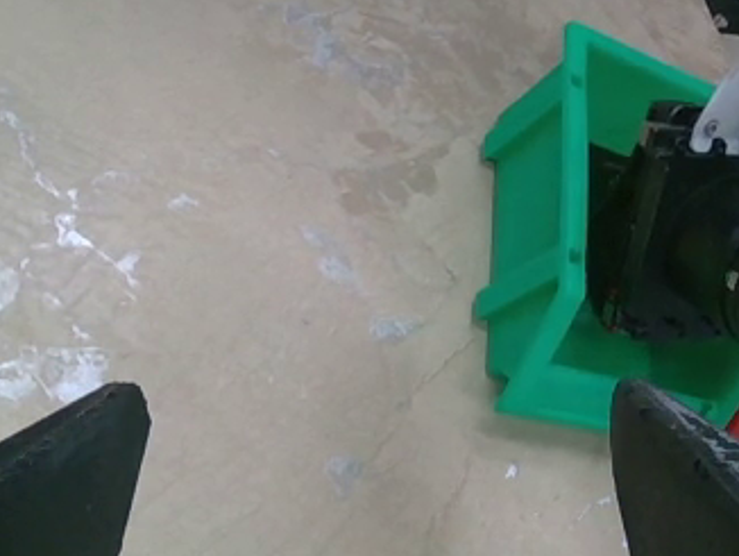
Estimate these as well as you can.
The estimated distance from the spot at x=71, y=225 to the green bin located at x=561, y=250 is 8 inches.
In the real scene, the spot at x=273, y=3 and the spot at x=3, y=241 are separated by 7 inches, point to point.
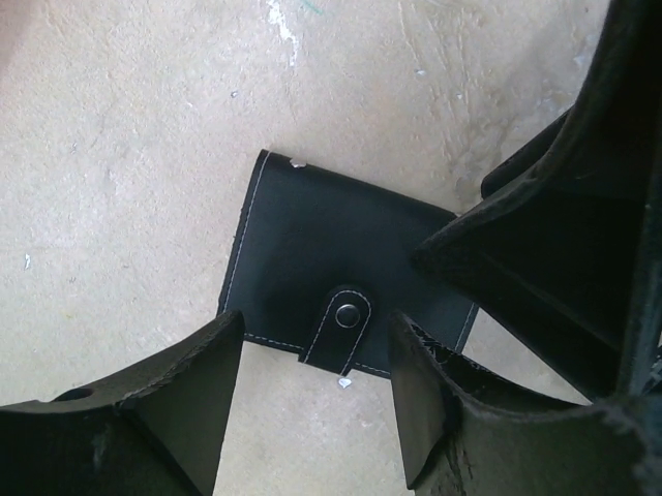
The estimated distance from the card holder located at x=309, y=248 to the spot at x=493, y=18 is 5 inches.
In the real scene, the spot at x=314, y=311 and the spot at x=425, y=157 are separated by 3 inches, point to point.
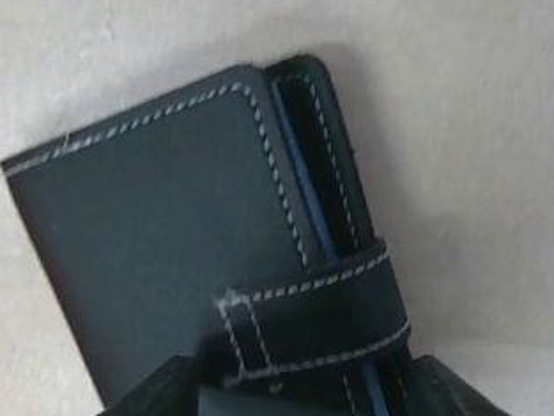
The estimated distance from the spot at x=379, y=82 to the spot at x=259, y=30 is 1 inch.
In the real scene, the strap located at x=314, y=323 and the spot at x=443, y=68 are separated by 2 inches, point to point.
